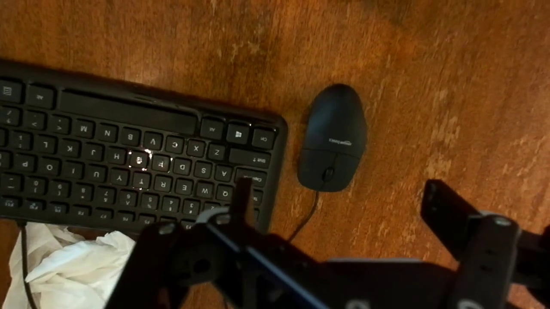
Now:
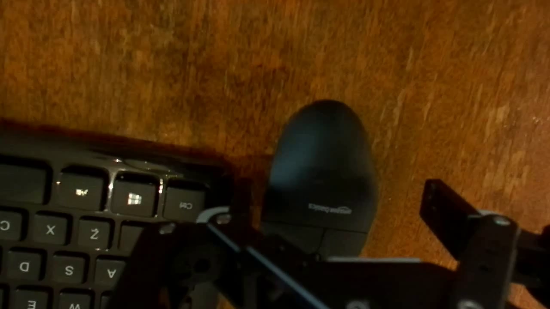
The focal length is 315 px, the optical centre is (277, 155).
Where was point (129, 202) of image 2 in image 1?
[236, 136]
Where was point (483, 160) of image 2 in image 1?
[431, 122]
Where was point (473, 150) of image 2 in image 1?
[425, 115]
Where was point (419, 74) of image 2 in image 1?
[393, 70]
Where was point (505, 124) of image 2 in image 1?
[445, 100]
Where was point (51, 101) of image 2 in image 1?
[194, 81]
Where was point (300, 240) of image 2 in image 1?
[323, 159]
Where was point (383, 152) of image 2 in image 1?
[371, 115]
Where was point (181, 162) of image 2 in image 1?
[261, 115]
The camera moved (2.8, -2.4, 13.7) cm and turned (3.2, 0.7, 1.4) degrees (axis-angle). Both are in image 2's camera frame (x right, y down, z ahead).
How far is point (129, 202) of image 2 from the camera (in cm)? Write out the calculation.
Same point in image 1: (236, 136)
Lens distortion: small
Without the rotation = (236, 136) rotated by (-3.2, -0.7, -1.4) degrees = (232, 155)
Parallax in x = 232 - 129 = 103 px
Pixels from centre = 232 - 277 = -45 px
Depth = (focal length · move right - pixels from centre · move ahead) / parallax = (315 · 2.8 - (-45) · 13.7) / 103 = (882 - (-616.5)) / 103 = 1498.5 / 103 = 14.5 cm
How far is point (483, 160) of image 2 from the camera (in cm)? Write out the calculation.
Same point in image 1: (431, 122)
Lens distortion: small
Without the rotation = (431, 122) rotated by (-3.2, -0.7, -1.4) degrees = (425, 136)
Parallax in x = 425 - 483 = -58 px
Pixels from centre = 425 - 277 = 148 px
Depth = (focal length · move right - pixels from centre · move ahead) / parallax = (315 · 2.8 - 148 · 13.7) / (-58) = (882 - 2027.6) / (-58) = -1145.6 / (-58) = 19.8 cm
